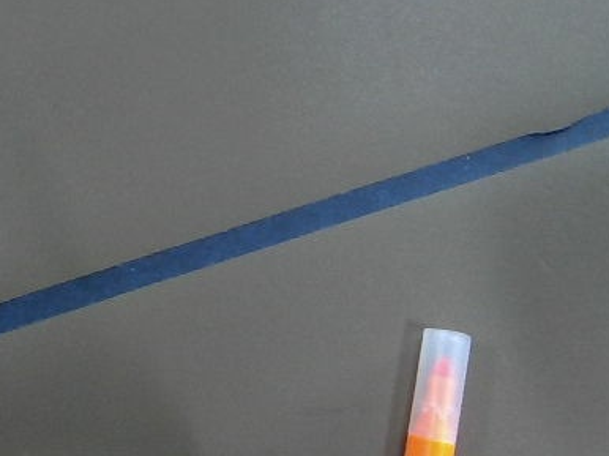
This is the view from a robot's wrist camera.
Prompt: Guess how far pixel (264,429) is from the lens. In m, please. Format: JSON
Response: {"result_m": 0.244}

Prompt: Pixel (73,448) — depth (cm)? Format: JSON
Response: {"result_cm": 23.5}

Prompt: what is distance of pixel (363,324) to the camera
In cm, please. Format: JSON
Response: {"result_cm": 25.5}

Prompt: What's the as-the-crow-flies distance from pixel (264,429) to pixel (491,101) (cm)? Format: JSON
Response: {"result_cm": 14.4}

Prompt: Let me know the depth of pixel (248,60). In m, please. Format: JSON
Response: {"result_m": 0.267}

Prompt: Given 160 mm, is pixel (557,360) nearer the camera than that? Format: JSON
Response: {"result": false}

